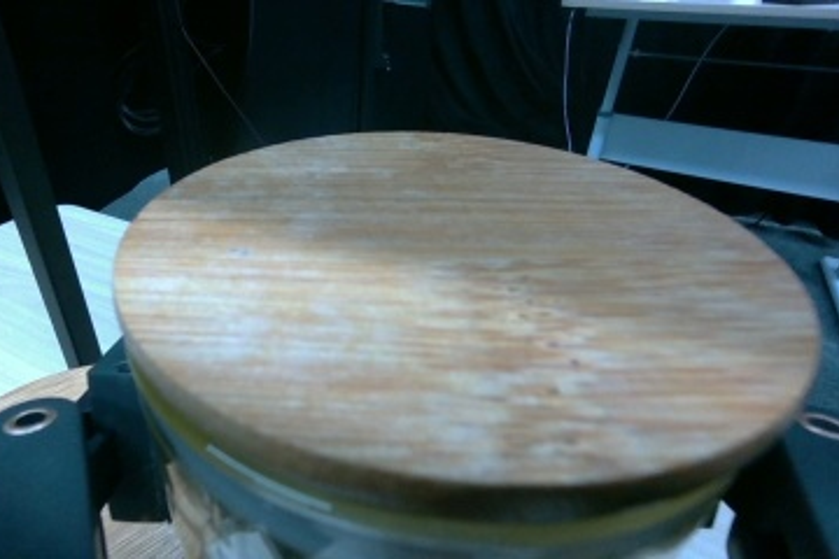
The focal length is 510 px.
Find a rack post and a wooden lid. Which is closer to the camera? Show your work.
Rack post: pixel (15, 175), depth ≈ 15.0 cm
Wooden lid: pixel (457, 315), depth ≈ 6.4 cm
Depths: 6.4 < 15.0
Answer: wooden lid
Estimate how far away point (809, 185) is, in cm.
141.9
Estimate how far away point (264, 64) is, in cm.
144.6
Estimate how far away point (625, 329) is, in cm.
6.2
